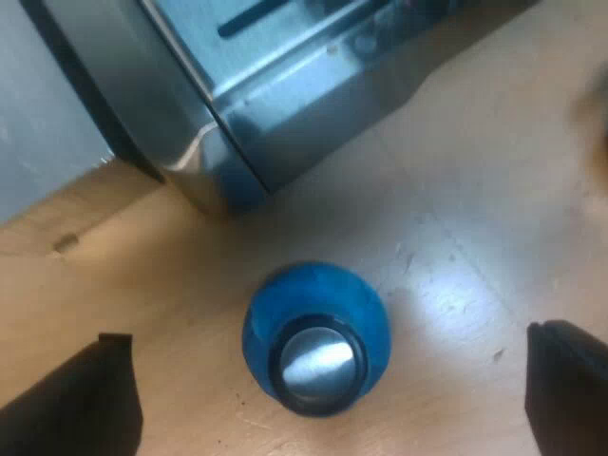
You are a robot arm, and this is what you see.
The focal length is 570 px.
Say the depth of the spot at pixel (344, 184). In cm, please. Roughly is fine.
about 21 centimeters
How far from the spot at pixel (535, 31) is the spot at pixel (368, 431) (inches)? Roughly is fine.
about 6 inches
